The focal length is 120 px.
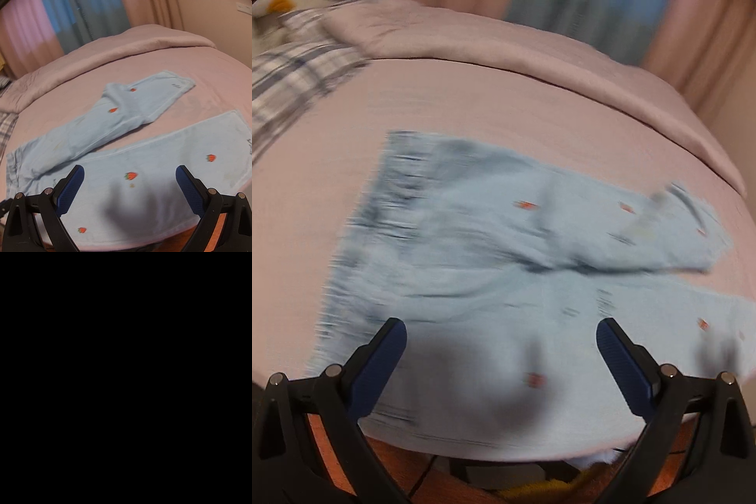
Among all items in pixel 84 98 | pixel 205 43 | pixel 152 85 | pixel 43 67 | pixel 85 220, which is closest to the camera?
pixel 85 220

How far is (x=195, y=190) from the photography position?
0.216ft

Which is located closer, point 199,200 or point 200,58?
point 199,200

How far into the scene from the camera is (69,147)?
21.1 centimetres

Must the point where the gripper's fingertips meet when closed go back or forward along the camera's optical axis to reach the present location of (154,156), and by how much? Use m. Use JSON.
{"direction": "forward", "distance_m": 0.065}

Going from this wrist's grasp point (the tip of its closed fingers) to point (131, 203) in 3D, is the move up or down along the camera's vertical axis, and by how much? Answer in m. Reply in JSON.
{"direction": "down", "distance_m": 0.075}

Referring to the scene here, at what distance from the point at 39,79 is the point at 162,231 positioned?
1.104m

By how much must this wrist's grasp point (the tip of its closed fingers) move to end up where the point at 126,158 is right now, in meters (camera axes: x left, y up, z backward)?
(0.005, -0.015, -0.075)

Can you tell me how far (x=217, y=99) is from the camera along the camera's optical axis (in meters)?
0.214

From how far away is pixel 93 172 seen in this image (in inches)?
7.95

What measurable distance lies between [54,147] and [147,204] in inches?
8.28

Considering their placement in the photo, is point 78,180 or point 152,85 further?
point 152,85

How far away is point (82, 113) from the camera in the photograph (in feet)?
0.900

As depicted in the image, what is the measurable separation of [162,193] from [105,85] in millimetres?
314

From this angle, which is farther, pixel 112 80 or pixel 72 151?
pixel 112 80

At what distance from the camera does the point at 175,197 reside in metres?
0.140

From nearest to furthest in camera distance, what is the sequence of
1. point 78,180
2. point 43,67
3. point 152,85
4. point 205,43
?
point 78,180 → point 152,85 → point 205,43 → point 43,67

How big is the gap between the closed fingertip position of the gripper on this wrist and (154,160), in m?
0.074

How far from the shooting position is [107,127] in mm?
211

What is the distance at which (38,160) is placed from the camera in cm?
21.0

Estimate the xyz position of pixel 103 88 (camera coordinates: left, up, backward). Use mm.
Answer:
(67, 110, -334)

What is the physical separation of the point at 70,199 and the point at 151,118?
0.188m

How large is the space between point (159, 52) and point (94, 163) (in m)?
0.515

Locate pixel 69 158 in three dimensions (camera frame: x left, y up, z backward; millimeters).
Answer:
(112, -63, -213)

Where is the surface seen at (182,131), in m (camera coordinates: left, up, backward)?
(-0.103, -0.009, -0.201)

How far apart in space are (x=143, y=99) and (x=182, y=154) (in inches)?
5.17

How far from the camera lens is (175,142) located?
19.4 centimetres
